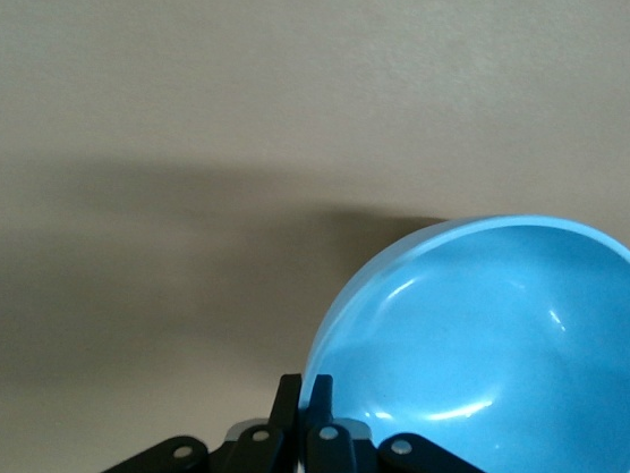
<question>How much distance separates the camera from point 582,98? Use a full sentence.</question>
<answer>Point 582,98 sits 9.9 in from the camera.</answer>
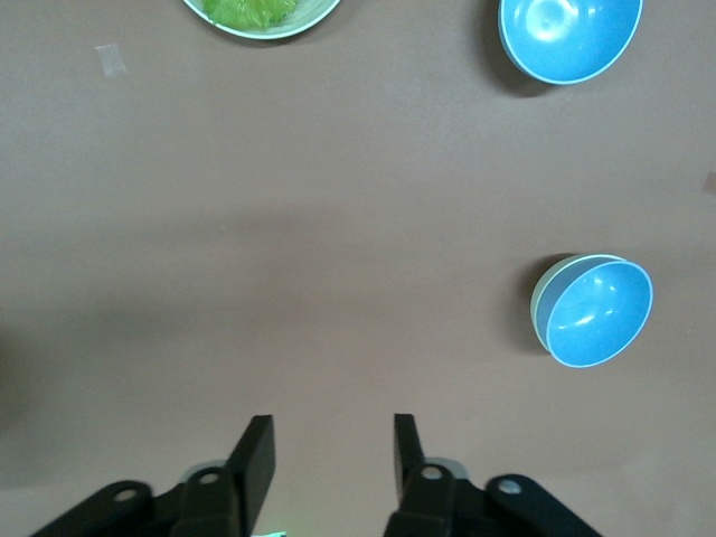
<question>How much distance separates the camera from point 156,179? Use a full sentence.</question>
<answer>Point 156,179 sits 18.9 in from the camera.</answer>
